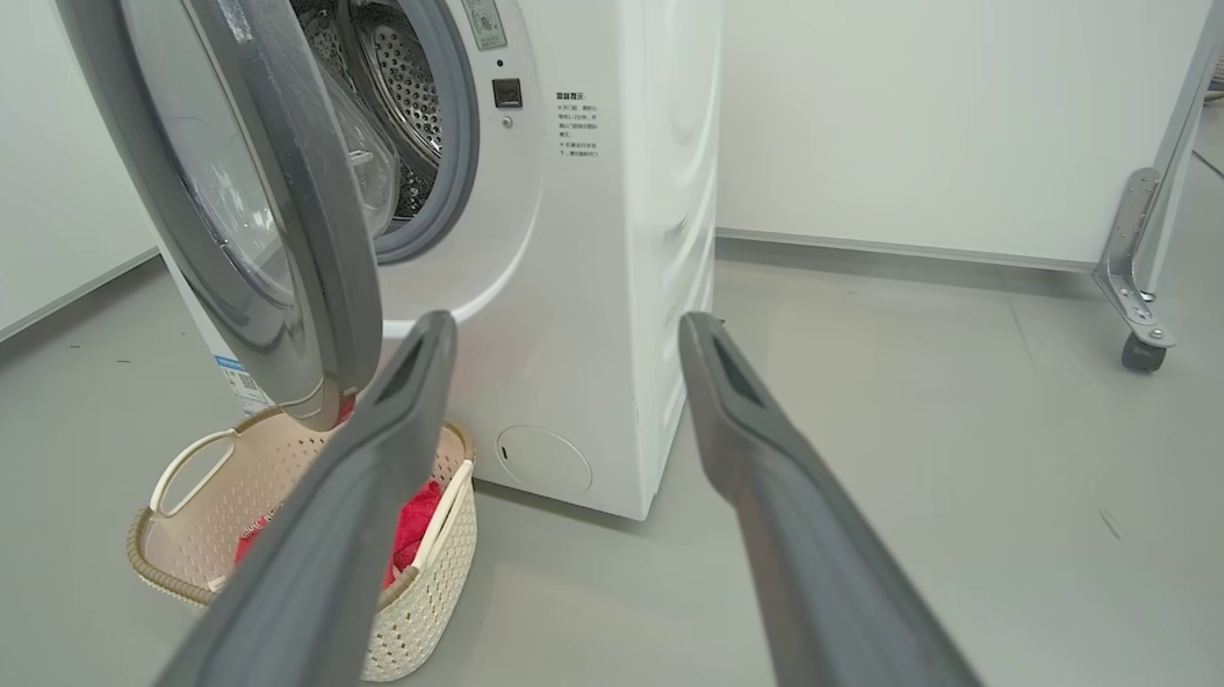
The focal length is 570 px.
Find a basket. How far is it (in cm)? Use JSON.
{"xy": [180, 540], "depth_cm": 52.0}
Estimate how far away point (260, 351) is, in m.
0.451
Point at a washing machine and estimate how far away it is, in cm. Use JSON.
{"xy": [340, 52], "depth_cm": 47.3}
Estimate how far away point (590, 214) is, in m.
0.416
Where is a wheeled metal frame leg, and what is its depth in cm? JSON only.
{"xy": [1151, 339], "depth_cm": 66.8}
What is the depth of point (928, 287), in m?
0.913
